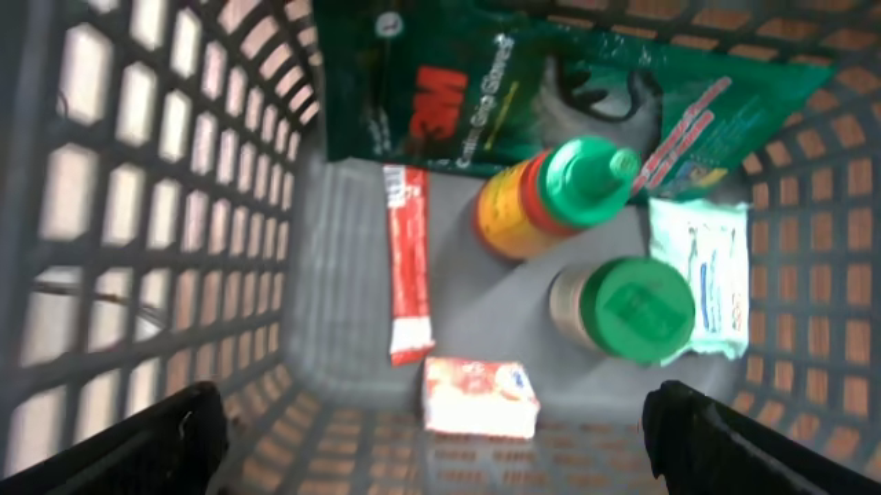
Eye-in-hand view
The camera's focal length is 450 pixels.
1. Give your best guess for how wide the small box is.
A: 4.7 centimeters B: 19.3 centimeters C: 12.1 centimeters D: 7.5 centimeters
D
2. i need the depth for the green pack
A: 19.2 centimeters B: 28.0 centimeters C: 13.2 centimeters D: 9.1 centimeters
B
3. Give the 3D distance separating the small box at (478,396) and the green-capped yellow bottle at (551,200).
A: 14.9 centimeters B: 24.1 centimeters
A
4. The green-lidded jar and the red sachet: which is further from the camera?
A: the red sachet B: the green-lidded jar
A
